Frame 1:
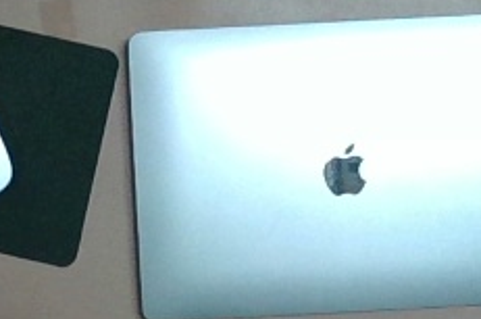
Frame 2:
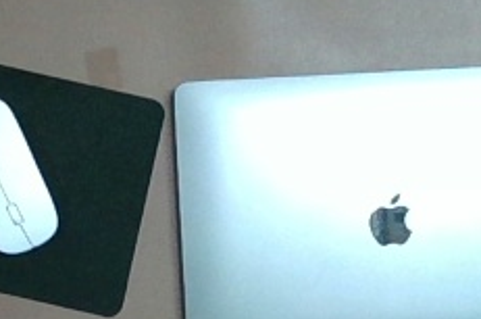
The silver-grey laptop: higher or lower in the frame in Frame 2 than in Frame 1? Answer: lower
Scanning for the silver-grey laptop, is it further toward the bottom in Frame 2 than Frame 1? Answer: yes
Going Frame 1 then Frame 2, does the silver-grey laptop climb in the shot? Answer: no
